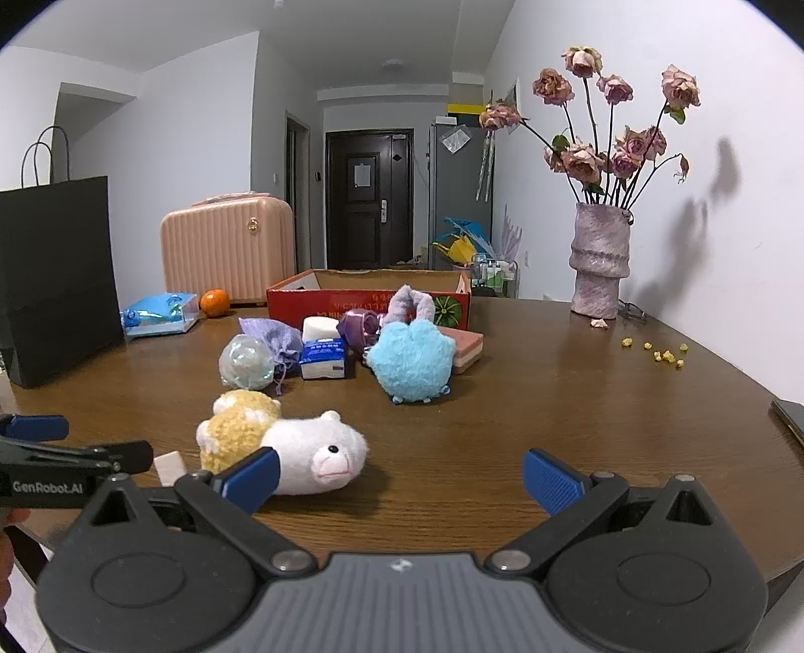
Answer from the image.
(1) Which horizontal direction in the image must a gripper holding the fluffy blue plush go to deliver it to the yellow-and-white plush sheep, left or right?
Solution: left
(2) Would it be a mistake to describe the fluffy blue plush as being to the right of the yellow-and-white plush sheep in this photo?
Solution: no
